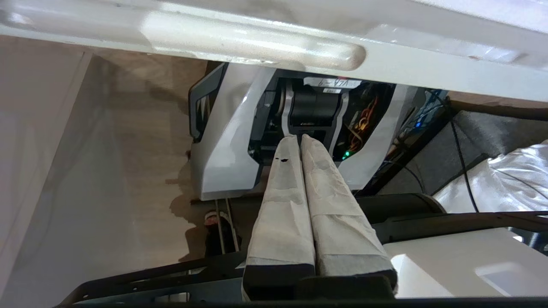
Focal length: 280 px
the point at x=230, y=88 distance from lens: 23.7 inches
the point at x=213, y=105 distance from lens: 25.6 inches
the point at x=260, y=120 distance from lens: 26.4 inches
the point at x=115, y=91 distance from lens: 29.3 inches
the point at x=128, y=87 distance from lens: 29.6 inches
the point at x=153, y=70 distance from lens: 29.6 inches
